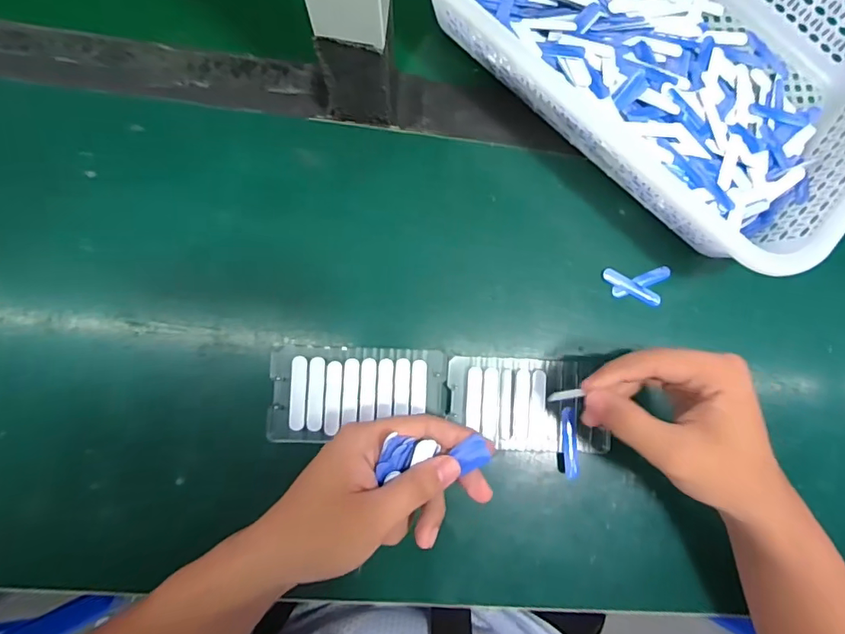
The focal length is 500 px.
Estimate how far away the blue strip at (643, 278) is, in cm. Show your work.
Edge pixels: (612, 276), (671, 272)
True size ≈ 4.6 cm
Size in the image = sqrt((671 - 612)^2 + (276 - 272)^2) = 59 px
Distance = focal length * true size / size in the image = 500 * 4.6 / 59 = 39.0 cm
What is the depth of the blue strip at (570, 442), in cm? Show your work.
Edge pixels: (566, 406), (571, 479)
True size ≈ 5.4 cm
Size in the image = sqrt((571 - 566)^2 + (479 - 406)^2) = 73 px
Distance = focal length * true size / size in the image = 500 * 5.4 / 73 = 37.0 cm
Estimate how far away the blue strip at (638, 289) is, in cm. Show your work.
Edge pixels: (602, 278), (667, 276)
True size ≈ 5.2 cm
Size in the image = sqrt((667 - 602)^2 + (278 - 276)^2) = 65 px
Distance = focal length * true size / size in the image = 500 * 5.2 / 65 = 40.0 cm
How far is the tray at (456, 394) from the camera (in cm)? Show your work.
Edge pixels: (269, 355), (595, 368)
True size ≈ 23.6 cm
Size in the image = sqrt((595 - 269)^2 + (368 - 355)^2) = 326 px
Distance = focal length * true size / size in the image = 500 * 23.6 / 326 = 36.2 cm
